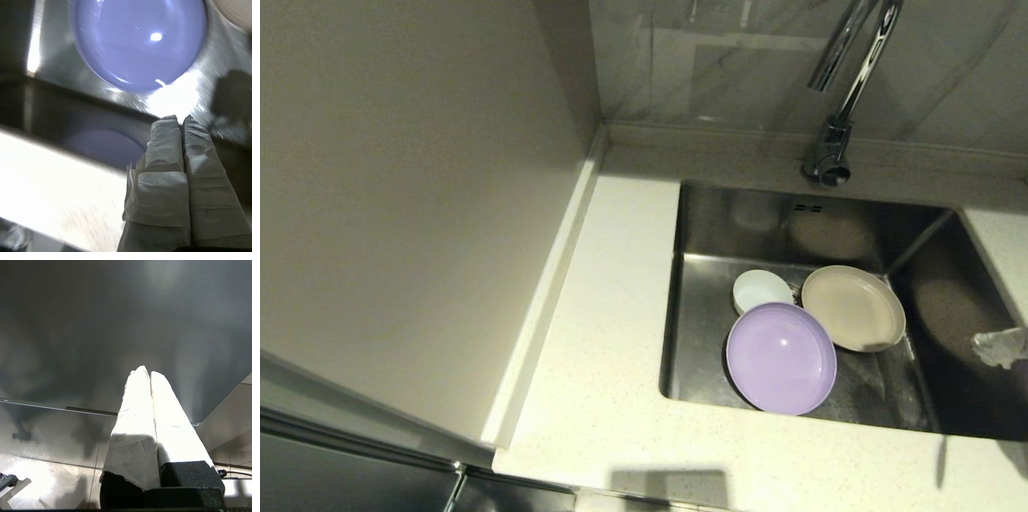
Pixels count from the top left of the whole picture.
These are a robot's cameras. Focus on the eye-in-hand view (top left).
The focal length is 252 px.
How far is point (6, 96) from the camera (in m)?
0.34
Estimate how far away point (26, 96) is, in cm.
37.3
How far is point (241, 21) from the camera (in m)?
0.37
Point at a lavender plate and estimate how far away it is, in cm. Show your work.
Position in the image: (140, 41)
Edge pixels: (77, 46), (202, 46)
Span in the image = 202 - 77 = 125 px
Actual span: about 18.8 cm
Depth = focal length * actual span / span in the image = 252 * 18.8 / 125 = 37.9 cm
